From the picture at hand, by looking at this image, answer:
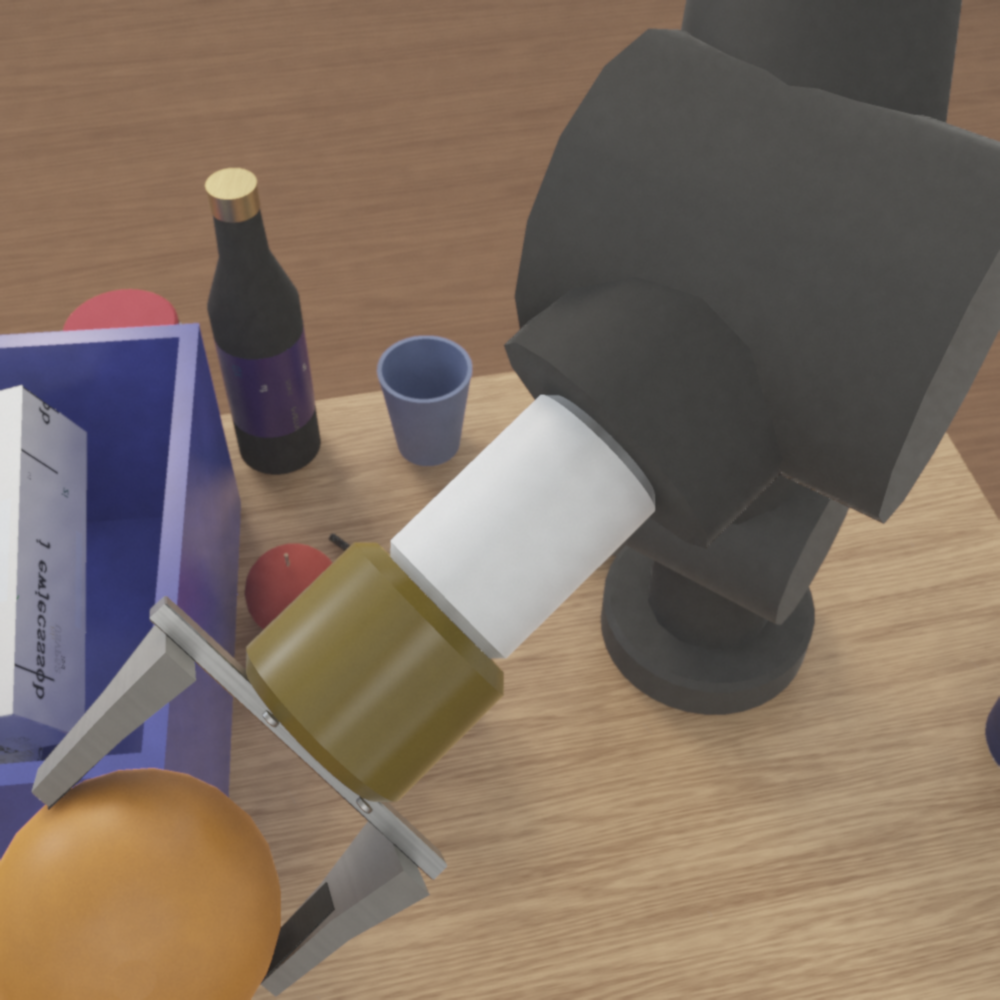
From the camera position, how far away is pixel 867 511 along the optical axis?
1.087ft

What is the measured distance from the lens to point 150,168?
2.539 meters

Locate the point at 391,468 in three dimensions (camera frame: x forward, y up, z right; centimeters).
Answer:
(91.9, 2.3, -7.9)

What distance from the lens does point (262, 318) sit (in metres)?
0.804

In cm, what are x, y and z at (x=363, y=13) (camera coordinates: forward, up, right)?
(292.1, 112.0, -31.4)

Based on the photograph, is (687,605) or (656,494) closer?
(656,494)

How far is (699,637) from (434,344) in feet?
0.935

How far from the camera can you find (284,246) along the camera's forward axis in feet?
7.834

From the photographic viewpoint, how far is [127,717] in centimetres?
31.4

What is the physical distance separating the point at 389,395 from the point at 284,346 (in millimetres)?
81

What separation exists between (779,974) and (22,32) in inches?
110.88

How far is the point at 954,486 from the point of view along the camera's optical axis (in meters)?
0.912

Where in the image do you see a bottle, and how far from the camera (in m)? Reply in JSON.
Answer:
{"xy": [259, 334], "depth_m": 0.809}

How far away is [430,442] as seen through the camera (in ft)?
2.936

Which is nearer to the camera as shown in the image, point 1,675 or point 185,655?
point 185,655

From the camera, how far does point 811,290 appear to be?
0.302 metres

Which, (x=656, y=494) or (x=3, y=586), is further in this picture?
(x=3, y=586)

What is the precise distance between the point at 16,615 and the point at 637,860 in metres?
0.369
